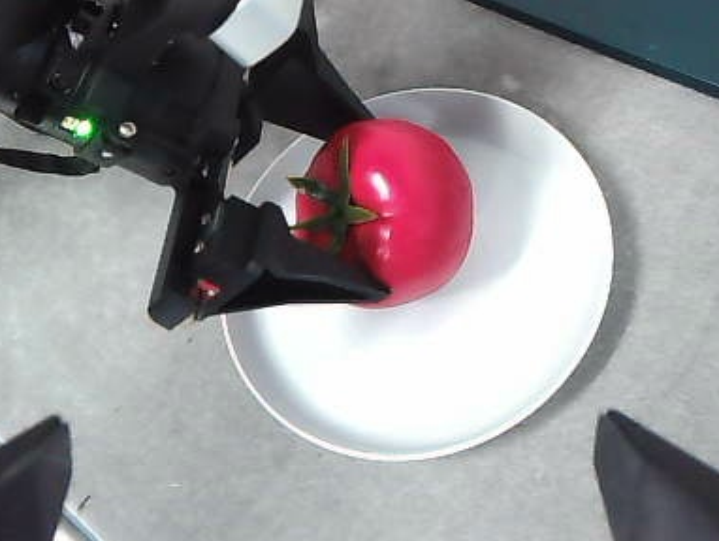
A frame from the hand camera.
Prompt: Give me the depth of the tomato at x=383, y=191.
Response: 33.0cm

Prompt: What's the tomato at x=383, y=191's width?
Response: 7.6cm

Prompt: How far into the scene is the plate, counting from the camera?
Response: 37.8cm

